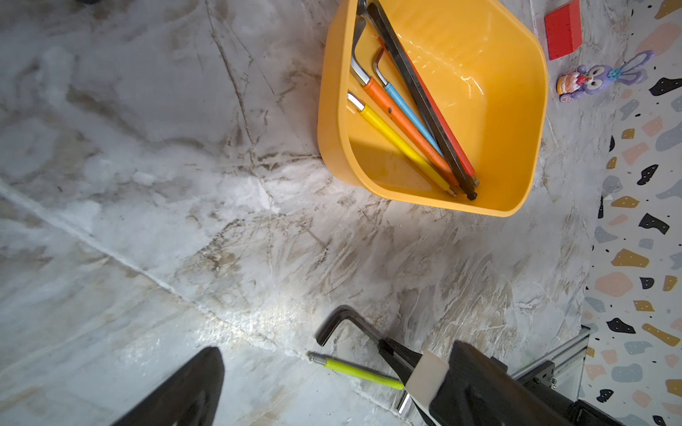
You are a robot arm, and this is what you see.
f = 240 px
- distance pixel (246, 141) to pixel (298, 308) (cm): 14
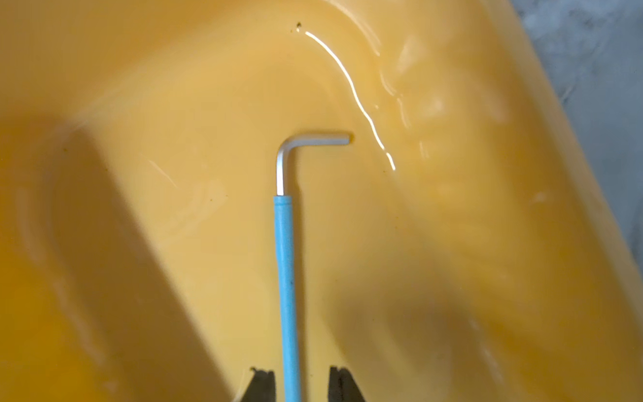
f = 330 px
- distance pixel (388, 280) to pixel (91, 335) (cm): 11
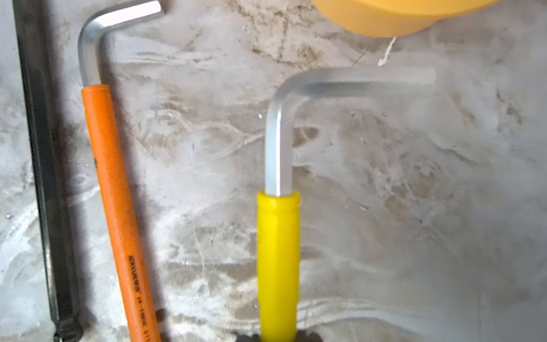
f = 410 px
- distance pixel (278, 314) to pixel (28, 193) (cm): 15
